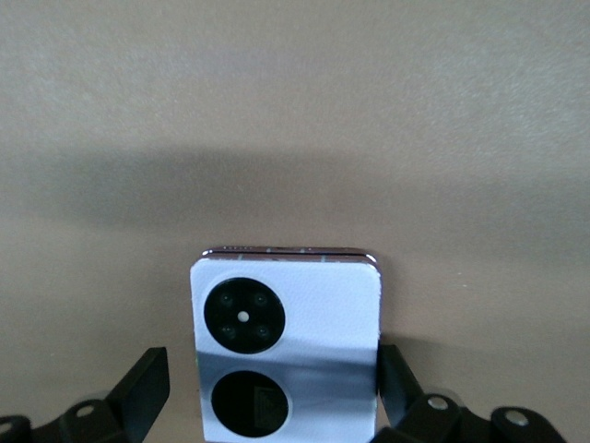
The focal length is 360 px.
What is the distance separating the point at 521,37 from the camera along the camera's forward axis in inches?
4.72

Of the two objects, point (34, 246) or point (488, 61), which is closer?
point (488, 61)

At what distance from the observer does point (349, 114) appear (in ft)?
0.432

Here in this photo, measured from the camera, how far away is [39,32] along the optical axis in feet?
0.459

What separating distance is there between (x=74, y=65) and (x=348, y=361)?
0.158 meters

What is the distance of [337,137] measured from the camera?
13.4cm

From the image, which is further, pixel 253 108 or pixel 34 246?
pixel 34 246

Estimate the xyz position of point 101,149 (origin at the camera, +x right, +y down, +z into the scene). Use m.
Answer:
(-0.081, -0.030, 0.146)

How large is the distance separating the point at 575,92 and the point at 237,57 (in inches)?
4.71

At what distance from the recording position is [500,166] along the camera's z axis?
0.423ft

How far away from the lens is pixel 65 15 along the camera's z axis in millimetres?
137

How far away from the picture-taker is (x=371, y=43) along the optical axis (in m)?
0.126

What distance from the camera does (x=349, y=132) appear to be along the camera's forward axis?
0.436ft

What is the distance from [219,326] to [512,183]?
4.75 inches

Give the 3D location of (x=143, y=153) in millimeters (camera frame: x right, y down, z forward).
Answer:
(-63, -28, 144)

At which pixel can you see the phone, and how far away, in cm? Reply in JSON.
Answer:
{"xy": [287, 345], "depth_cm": 13.4}
